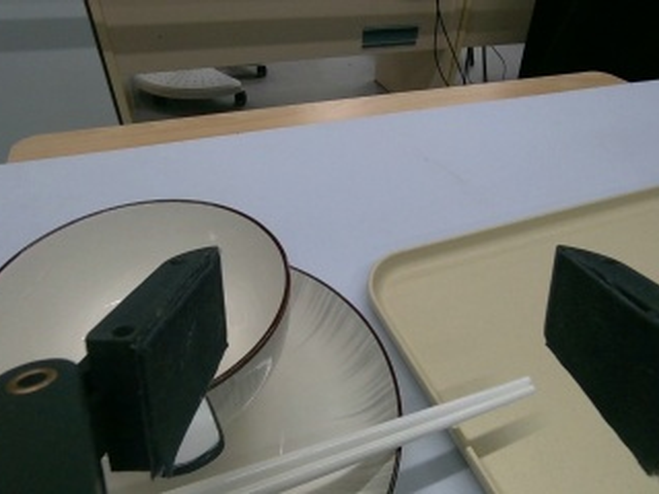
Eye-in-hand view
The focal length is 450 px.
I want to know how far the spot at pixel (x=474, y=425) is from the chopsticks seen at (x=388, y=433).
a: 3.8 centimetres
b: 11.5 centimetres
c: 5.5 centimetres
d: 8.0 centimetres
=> c
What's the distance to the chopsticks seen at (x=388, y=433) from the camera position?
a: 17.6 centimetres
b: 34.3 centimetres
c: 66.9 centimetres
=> a
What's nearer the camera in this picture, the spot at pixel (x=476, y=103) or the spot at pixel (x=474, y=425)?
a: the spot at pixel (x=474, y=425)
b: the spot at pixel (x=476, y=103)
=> a
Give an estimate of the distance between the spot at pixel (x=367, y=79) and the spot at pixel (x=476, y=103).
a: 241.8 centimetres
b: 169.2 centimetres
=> b
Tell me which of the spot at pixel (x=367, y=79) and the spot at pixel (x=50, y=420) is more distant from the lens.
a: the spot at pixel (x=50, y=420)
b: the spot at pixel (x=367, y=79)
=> b
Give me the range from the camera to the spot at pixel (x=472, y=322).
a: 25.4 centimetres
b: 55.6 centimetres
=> a
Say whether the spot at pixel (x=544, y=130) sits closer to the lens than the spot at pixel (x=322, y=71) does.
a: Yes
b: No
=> a
